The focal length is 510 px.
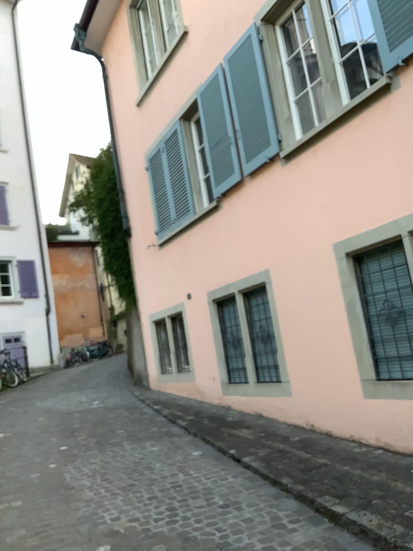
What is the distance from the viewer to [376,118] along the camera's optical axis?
4.13m

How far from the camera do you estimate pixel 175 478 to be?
433 cm

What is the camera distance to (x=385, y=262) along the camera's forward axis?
4295 millimetres

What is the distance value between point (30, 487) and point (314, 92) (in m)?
4.39

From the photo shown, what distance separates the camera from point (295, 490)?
3.72 meters

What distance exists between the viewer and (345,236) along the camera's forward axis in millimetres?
4490

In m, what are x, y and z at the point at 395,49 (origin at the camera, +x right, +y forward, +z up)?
(1.43, 3.85, 1.71)

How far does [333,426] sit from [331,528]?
5.86ft

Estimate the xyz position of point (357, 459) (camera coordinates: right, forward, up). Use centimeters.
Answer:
(120, 404, -146)

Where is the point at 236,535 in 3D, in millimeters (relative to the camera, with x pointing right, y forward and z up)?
(191, 3226, -1643)

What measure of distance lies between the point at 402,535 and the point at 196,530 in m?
1.28

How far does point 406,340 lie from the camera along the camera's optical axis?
13.5ft

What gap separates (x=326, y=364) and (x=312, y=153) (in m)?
2.03

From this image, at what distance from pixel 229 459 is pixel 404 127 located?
3.21m

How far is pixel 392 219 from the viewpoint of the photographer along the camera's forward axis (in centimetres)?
405

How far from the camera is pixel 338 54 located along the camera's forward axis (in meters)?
4.50

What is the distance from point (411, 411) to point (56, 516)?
283cm

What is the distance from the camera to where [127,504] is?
3864mm
